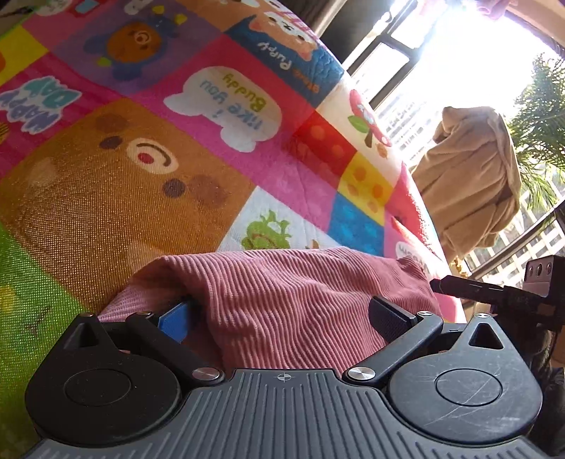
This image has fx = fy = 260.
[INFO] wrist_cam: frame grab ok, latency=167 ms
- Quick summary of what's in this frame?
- A pink ribbed garment lies on a colourful patchwork mat with cartoon prints, just beyond a black and grey gripper, with a tan cloth and bright windows in the background.
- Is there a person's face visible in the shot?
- No, none visible
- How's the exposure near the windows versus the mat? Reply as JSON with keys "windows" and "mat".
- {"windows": "overexposed", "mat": "well exposed"}
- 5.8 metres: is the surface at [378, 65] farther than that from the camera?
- Nope.
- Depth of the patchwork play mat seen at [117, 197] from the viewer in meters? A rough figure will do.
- Approximately 0.16 metres.
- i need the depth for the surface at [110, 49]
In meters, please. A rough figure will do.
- Approximately 0.24 metres.
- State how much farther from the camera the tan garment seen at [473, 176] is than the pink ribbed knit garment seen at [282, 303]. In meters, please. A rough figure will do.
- Approximately 0.60 metres.
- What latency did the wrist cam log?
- 167 ms
